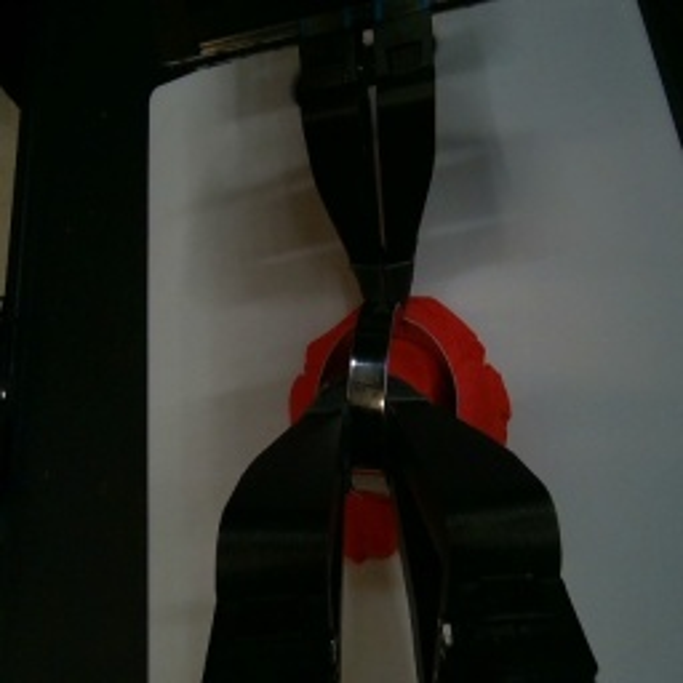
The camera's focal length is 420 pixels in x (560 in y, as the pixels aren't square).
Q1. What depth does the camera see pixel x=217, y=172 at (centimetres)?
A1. 24.8 cm

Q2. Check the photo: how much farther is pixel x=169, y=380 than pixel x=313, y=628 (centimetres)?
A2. 15.5 cm

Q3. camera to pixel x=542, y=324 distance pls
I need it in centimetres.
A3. 18.2 cm

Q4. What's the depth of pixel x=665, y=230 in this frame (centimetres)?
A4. 17.8 cm

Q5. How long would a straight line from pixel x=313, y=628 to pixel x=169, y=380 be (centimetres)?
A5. 17.9 cm

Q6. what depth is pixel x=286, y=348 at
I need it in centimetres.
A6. 21.0 cm

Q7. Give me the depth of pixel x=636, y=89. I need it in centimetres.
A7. 19.6 cm

